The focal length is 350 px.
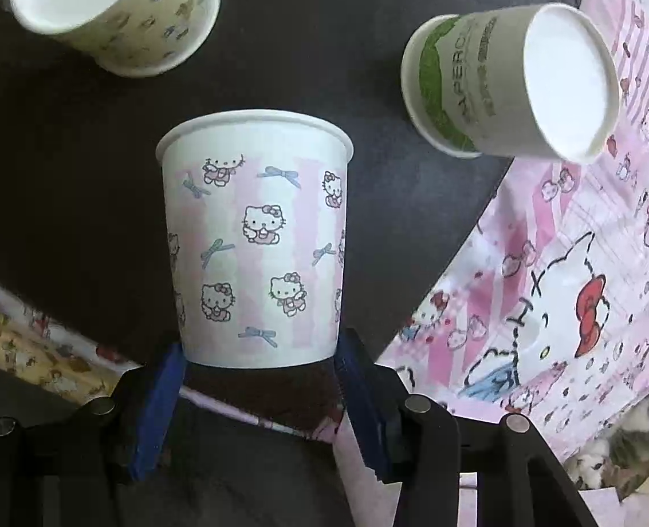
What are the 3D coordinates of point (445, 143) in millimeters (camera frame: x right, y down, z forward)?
(60, -55, 155)

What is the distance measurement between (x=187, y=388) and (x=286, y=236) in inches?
6.96

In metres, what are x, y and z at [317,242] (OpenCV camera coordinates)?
(-0.002, -0.006, 0.097)

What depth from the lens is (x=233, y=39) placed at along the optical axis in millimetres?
134

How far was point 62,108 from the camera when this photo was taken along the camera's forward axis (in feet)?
0.43

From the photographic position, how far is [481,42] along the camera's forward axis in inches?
3.60

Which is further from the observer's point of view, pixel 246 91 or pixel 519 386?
pixel 519 386

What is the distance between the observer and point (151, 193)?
0.16 metres

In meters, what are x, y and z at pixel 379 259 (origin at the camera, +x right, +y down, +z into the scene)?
(0.030, -0.002, 0.189)

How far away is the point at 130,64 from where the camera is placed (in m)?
0.12

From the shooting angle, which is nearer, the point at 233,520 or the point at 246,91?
the point at 246,91

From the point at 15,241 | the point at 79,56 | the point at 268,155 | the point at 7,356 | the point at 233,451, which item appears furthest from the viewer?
the point at 7,356

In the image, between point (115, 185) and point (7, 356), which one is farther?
point (7, 356)

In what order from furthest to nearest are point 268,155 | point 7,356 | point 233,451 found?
point 7,356 → point 233,451 → point 268,155

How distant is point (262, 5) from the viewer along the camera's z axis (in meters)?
0.13

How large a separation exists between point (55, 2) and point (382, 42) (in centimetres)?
13.7

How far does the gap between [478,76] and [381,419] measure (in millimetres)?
106

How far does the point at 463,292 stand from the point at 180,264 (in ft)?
0.54

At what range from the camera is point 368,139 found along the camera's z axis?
162 mm

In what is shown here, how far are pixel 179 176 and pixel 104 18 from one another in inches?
2.18

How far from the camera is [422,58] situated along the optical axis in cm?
13.0

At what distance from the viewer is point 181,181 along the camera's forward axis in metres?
0.09

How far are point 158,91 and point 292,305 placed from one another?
0.12 metres
